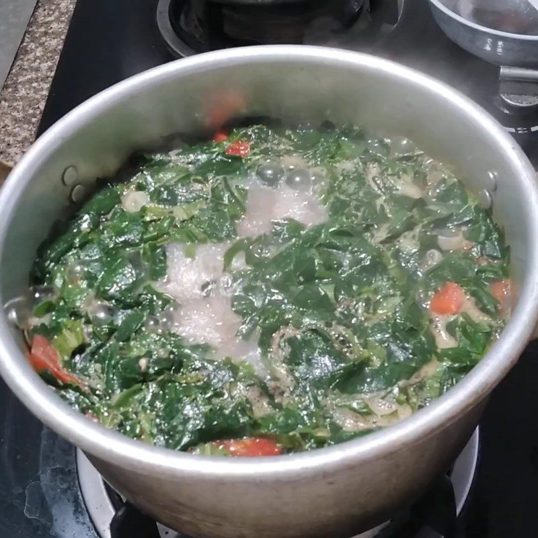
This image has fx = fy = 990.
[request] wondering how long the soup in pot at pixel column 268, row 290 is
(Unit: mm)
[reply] About 222 mm
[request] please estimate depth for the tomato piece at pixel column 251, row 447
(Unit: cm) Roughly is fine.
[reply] About 40 cm
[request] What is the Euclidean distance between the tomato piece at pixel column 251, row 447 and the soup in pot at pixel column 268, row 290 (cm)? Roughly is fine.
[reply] About 8 cm
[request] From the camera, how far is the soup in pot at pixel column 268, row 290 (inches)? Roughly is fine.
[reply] About 18 in
